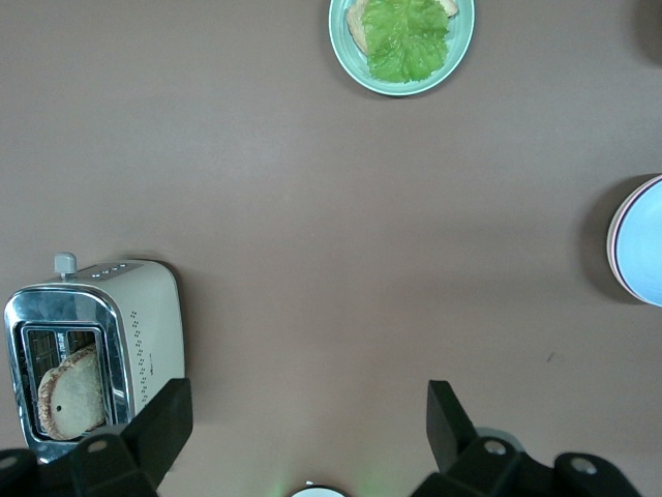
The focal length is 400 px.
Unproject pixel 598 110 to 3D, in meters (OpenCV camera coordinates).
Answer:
(0.383, -0.207, 0.576)

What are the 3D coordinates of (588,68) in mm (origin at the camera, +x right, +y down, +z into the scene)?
(363, -263, 567)

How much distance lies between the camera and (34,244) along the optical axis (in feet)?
2.150

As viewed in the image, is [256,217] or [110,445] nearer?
[110,445]

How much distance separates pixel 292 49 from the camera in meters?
0.583

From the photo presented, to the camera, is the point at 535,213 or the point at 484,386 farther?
the point at 484,386

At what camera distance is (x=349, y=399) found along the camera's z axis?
674 mm

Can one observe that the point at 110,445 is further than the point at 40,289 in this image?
No

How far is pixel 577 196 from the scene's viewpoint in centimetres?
59.9

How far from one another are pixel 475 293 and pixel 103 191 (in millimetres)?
611

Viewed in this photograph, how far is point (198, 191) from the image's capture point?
0.626 m

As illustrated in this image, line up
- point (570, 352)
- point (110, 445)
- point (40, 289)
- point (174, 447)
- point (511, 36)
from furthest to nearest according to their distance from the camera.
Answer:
point (570, 352) > point (511, 36) > point (40, 289) > point (174, 447) > point (110, 445)

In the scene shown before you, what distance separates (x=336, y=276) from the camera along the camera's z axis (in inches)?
25.09

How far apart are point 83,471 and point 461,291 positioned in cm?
59.8

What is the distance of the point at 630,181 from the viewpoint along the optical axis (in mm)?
591

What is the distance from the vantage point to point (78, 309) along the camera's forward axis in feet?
1.582

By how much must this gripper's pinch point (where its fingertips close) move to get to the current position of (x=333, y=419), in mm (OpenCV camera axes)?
(9, 223, 519)

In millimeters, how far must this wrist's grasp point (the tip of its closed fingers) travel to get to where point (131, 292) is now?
444

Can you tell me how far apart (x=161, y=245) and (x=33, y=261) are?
0.224m

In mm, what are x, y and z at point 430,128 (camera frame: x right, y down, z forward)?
(143, -184, 592)

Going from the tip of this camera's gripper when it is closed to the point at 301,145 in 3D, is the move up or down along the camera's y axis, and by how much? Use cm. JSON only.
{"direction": "up", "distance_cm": 22.4}

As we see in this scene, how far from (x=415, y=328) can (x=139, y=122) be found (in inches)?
21.21

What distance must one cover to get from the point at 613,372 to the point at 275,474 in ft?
1.954

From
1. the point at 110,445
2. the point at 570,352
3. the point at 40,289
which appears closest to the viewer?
the point at 110,445

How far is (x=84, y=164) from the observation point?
628 mm

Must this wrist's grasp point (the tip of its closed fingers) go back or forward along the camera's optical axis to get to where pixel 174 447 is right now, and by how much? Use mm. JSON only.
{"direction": "back", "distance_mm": 29}

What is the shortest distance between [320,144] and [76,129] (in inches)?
15.05
